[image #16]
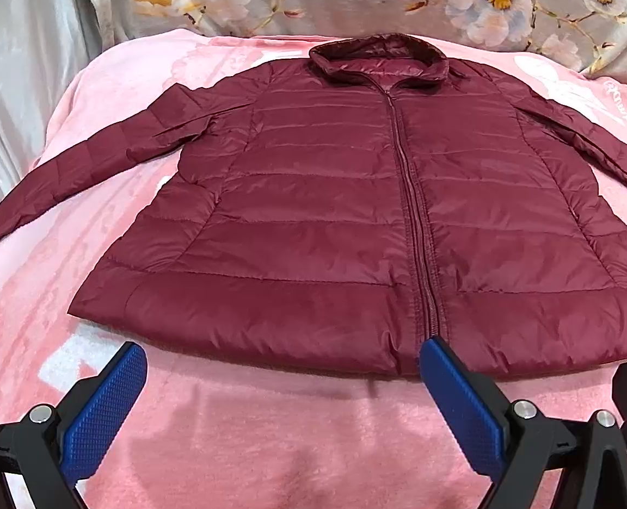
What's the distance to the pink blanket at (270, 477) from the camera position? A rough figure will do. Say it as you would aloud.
Six inches

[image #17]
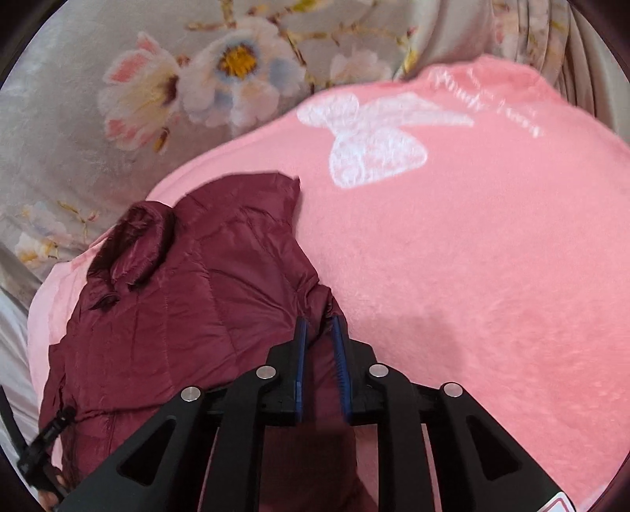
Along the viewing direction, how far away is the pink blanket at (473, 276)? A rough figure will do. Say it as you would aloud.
Five inches

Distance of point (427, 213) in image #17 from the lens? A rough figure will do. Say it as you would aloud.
Seven inches

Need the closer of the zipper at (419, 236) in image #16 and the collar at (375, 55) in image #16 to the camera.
The zipper

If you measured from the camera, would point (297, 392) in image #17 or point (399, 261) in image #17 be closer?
Point (297, 392) in image #17

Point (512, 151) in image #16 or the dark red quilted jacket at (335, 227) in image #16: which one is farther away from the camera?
Point (512, 151) in image #16

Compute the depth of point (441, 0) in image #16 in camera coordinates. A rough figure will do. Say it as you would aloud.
Twenty inches

